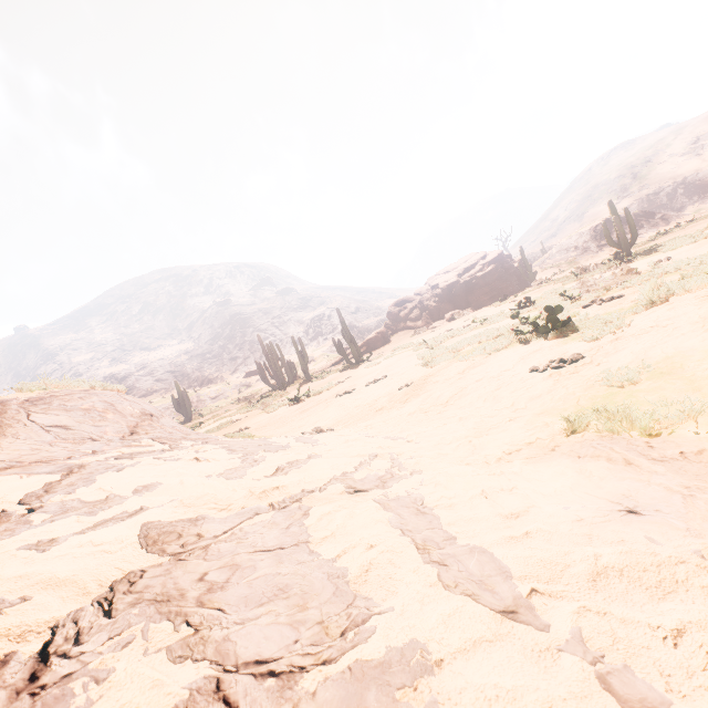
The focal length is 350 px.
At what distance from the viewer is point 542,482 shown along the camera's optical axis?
1.95 meters

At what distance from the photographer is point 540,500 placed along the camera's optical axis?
1742mm

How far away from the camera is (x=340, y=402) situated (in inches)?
391

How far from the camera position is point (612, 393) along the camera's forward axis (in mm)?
3389

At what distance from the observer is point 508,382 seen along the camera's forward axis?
5.24 m

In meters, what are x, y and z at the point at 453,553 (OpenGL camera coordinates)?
(0.36, -0.73, -1.30)

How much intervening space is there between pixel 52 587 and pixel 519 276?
35.4m

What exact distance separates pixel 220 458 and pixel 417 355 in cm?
1042

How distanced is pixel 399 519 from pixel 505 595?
1.88 feet

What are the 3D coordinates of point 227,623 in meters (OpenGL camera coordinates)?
(-0.34, -0.73, -0.96)

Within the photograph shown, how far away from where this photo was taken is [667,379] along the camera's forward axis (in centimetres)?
320

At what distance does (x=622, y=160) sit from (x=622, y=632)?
306 ft

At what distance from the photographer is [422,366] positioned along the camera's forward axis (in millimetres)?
10422

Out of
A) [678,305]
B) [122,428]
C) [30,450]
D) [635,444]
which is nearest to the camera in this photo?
[635,444]

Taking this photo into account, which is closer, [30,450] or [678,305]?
[30,450]

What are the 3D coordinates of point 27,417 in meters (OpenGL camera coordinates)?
(-3.21, -0.62, -3.47)

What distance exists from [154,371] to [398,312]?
170 feet

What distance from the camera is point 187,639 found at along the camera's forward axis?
890 mm

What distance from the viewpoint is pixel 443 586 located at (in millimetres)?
1103

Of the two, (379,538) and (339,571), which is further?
(379,538)

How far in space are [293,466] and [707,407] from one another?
2.77 m

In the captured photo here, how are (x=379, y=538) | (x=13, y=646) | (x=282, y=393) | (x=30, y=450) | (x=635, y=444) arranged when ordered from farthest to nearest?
(x=282, y=393) > (x=30, y=450) > (x=635, y=444) > (x=379, y=538) > (x=13, y=646)

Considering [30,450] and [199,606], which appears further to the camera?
[30,450]
